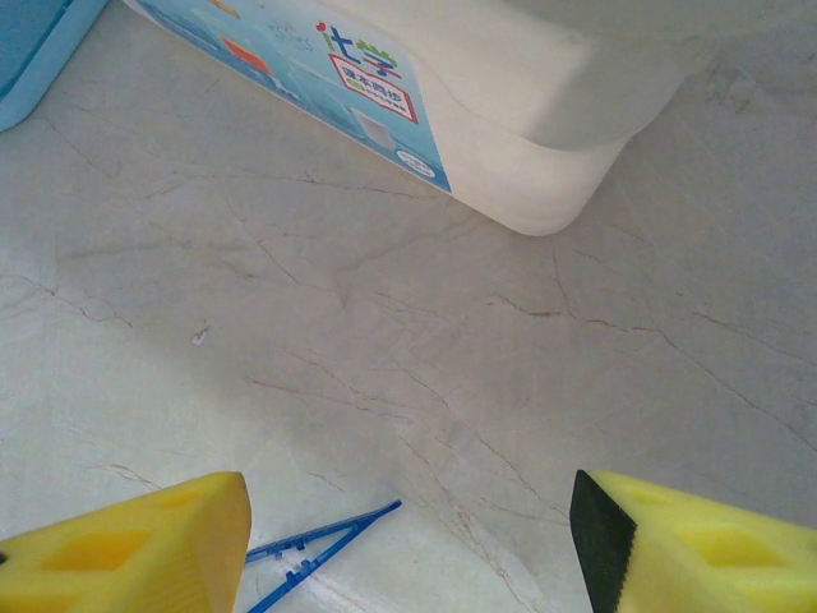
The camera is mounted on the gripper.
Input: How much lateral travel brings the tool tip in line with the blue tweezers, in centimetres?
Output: 1.9 cm left.
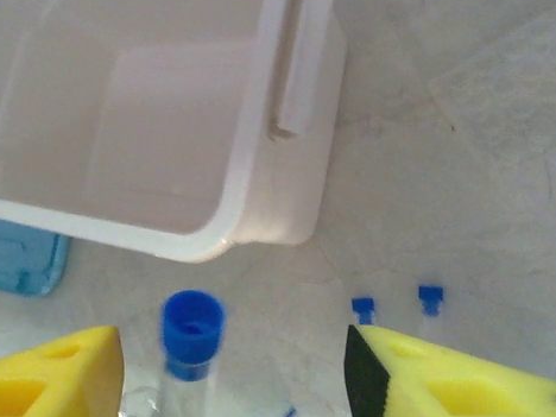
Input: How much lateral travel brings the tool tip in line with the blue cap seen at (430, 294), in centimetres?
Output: 13.7 cm right.
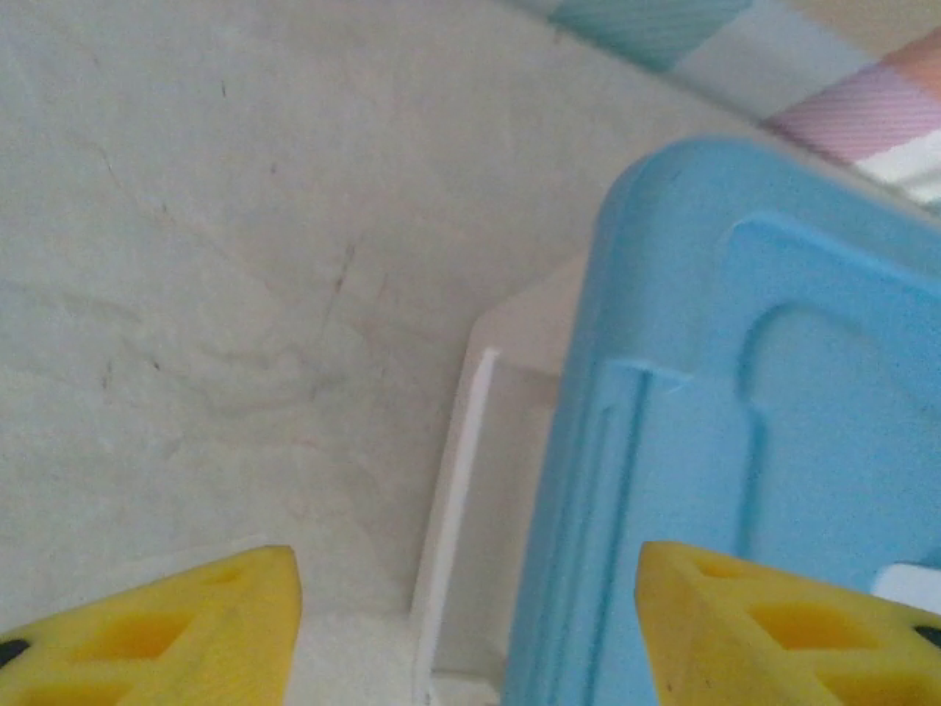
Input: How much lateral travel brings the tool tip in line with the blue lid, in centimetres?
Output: 7.8 cm right.
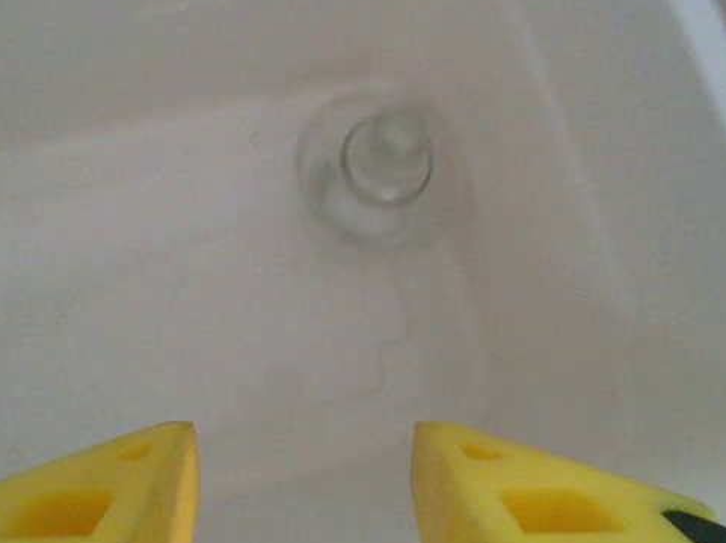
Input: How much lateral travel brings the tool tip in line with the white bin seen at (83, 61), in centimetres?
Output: 9.1 cm left.
